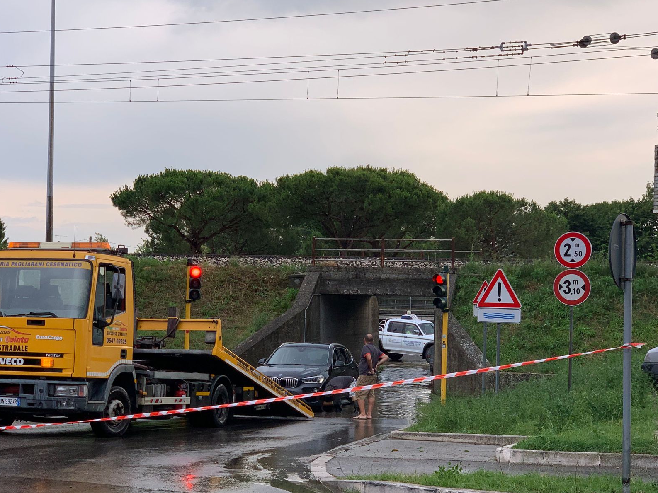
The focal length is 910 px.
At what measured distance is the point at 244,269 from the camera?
1397 inches

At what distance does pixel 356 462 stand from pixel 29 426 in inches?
240

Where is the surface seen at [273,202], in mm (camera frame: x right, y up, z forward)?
(-3624, 2870, 59553)

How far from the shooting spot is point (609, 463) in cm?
1006

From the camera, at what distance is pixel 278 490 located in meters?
9.09

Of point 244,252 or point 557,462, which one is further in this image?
point 244,252

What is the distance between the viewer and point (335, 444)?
45.2 feet

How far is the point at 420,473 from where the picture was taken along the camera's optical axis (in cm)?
955

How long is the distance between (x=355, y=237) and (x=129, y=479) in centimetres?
5032

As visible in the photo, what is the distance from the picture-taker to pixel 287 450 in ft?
42.0

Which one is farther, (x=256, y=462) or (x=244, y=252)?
(x=244, y=252)

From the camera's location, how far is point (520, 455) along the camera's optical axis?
1043 cm

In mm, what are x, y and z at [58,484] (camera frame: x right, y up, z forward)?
(-2715, -2388, 8947)

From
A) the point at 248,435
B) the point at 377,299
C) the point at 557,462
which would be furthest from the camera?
the point at 377,299

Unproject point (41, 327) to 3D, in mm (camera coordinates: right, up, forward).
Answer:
(-4236, -1198, 13171)

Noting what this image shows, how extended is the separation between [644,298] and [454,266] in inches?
265

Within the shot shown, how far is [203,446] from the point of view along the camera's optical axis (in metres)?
13.1

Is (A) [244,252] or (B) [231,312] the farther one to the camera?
(A) [244,252]

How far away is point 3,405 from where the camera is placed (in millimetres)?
13244

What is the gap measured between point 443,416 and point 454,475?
17.0 feet

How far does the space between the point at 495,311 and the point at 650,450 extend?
6606 millimetres

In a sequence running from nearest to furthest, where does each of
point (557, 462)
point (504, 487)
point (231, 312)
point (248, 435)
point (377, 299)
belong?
1. point (504, 487)
2. point (557, 462)
3. point (248, 435)
4. point (231, 312)
5. point (377, 299)

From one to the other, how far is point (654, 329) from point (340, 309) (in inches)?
556
